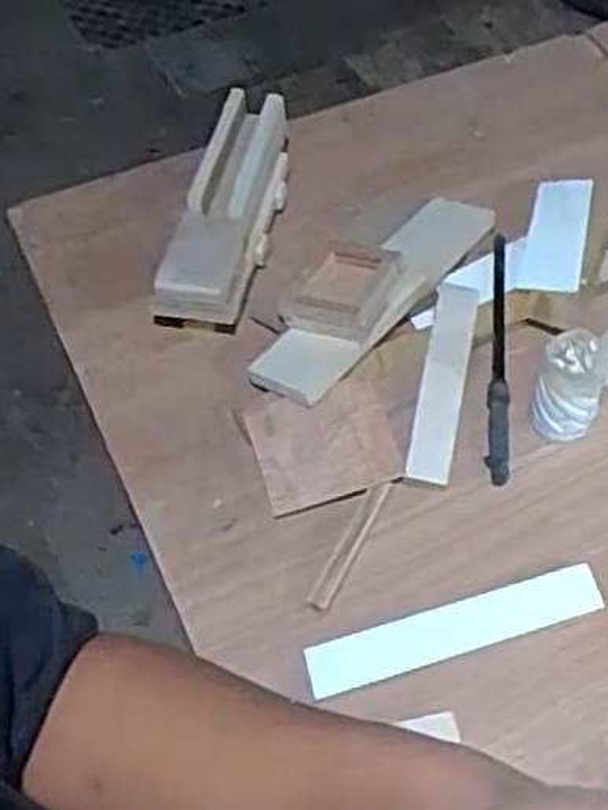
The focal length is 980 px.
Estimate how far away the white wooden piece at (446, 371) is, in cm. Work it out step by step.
Opposite edges: (460, 286), (425, 483)
Physical span ≈ 19.8 cm
Apparent span = √((460 - 425)² + (483 - 286)²) = 200 px
Distance from the camera = focal length × physical span / apparent span = 980 × 19.8 / 200 = 97.0 cm
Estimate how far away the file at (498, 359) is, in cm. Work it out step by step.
Opposite edges: (498, 234), (496, 486)
Physical span ≈ 26.2 cm
Apparent span = √((498 - 496)² + (486 - 234)²) = 252 px
Distance from the camera = focal length × physical span / apparent span = 980 × 26.2 / 252 = 101.9 cm
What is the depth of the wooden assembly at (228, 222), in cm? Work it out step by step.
Opposite edges: (277, 93), (187, 322)
Physical span ≈ 27.0 cm
Apparent span = √((277 - 187)² + (322 - 93)²) = 246 px
Distance from the camera = focal length × physical span / apparent span = 980 × 27.0 / 246 = 107.6 cm
